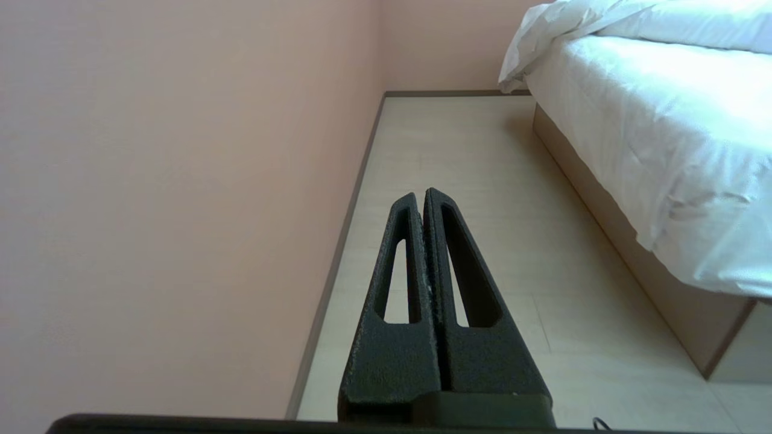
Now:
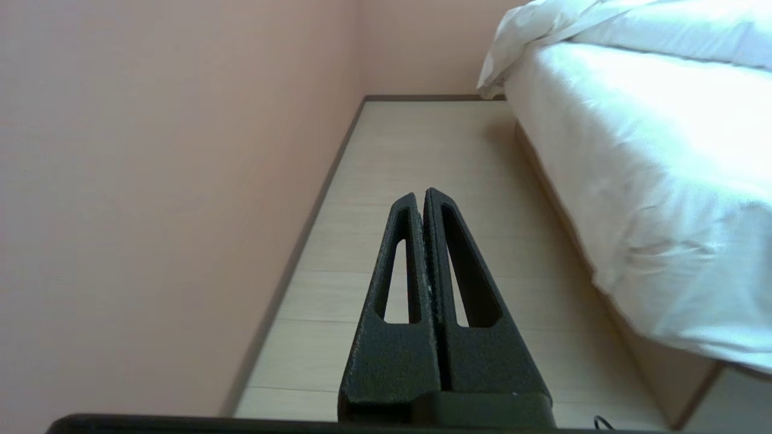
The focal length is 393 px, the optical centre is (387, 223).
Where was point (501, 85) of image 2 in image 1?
[521, 79]
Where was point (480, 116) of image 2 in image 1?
[499, 109]
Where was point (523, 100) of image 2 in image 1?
[550, 89]
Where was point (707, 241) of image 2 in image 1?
[744, 192]
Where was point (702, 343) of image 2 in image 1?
[737, 283]
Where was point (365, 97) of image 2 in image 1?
[385, 94]
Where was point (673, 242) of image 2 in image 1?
[714, 194]
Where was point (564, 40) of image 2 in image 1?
[591, 33]
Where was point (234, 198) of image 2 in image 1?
[308, 172]
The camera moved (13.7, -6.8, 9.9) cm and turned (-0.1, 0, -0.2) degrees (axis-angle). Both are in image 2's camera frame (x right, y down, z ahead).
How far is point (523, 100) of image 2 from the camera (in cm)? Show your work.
In image 1: (550, 89)
Lens distortion: small
Corrected for the turn = (550, 89) rotated by (0.1, 0, 0.2) degrees = (551, 89)
Disparity in x = 551 - 523 = 28 px
Pixels from centre = 551 - 387 = 164 px
Depth = (focal length * move right - pixels from centre * move ahead) / disparity = (393 * 13.7 - 164 * 9.9) / 28 = (5384.1 - 1623.6) / 28 = 3760.5 / 28 = 134.3 cm
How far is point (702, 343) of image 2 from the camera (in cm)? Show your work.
In image 1: (737, 283)
Lens distortion: small
Corrected for the turn = (737, 283) rotated by (0.1, 0, 0.2) degrees = (737, 284)
Disparity in y = 284 - 343 = -59 px
Pixels from centre = 284 - 223 = 61 px
Depth = (focal length * move down - pixels from centre * move ahead) / disparity = (393 * (-6.8) - 61 * 9.9) / (-59) = (-2672.4 - 603.9) / (-59) = -3276.3 / (-59) = 55.5 cm
